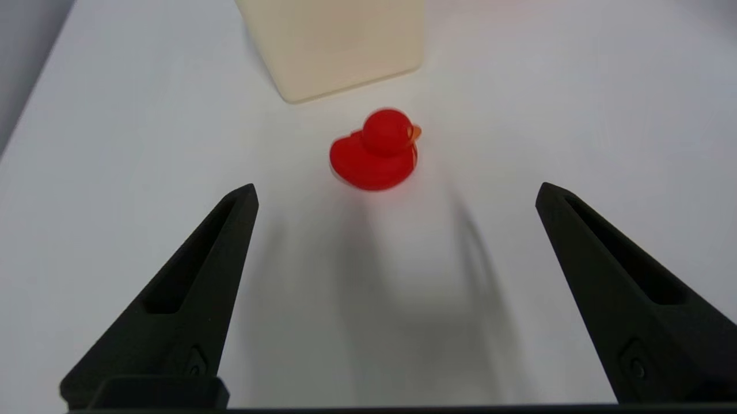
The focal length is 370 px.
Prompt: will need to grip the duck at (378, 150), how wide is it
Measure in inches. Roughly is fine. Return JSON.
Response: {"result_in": 2}

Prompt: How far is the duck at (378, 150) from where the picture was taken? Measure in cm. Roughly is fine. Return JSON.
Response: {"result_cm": 21}

